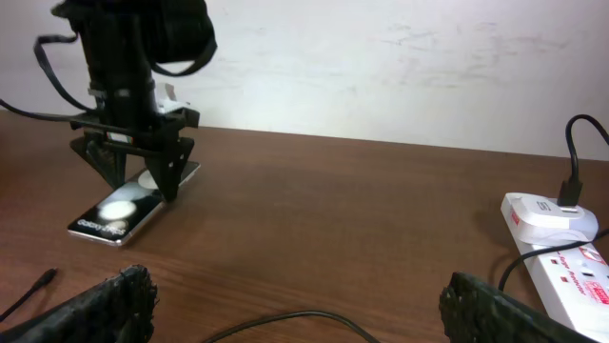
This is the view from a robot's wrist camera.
> Measuring the gap starting at the phone and ending at the gripper, which direction would the ruler point, from the camera's view, left or right?
A. left
B. right
B.
> When the gripper slides sideways to push the white adapter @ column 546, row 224, which side of the gripper leads, left or right, from the camera's view?
A. left
B. right
B.
> Reading this photo right to left, which comes first, the phone or the white adapter?
A. the phone
B. the white adapter
B.
